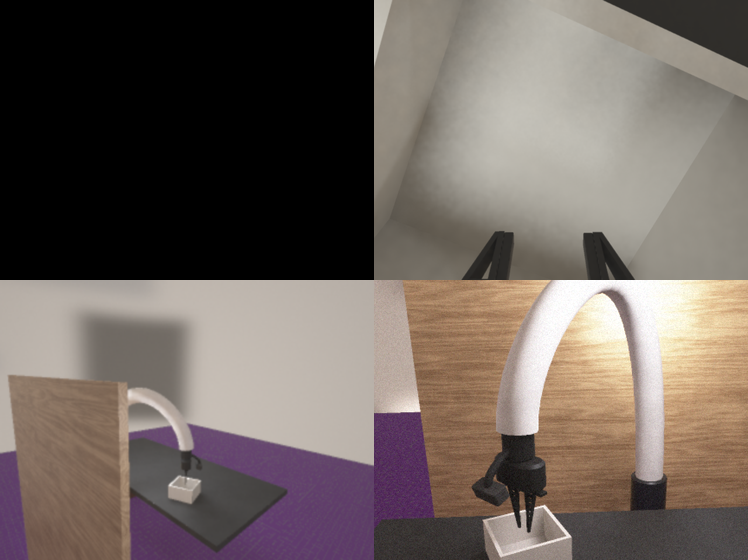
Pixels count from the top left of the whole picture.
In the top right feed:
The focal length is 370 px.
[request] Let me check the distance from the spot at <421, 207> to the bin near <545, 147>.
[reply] About 0.063 metres
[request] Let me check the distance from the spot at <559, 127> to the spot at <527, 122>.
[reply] About 0.013 metres
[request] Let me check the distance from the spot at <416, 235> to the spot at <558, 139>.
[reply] About 0.077 metres
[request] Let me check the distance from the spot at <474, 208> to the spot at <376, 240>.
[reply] About 0.042 metres
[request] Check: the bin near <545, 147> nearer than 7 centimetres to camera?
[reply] No
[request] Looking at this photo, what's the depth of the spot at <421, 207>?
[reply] About 0.163 metres
